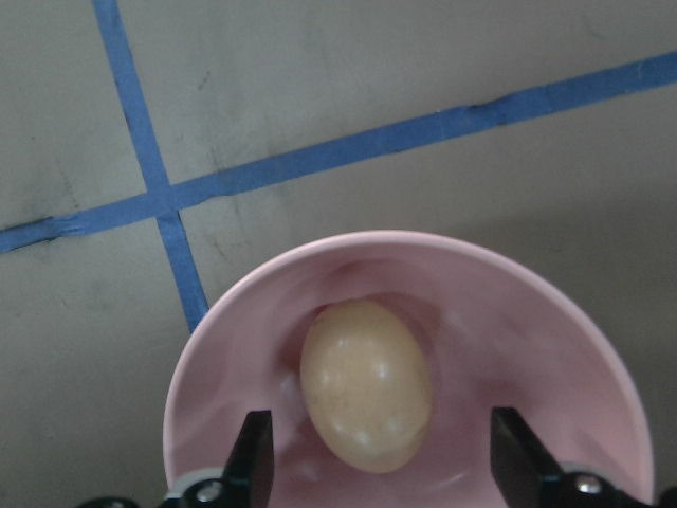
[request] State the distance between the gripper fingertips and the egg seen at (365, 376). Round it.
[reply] 2 centimetres from the fingertips.
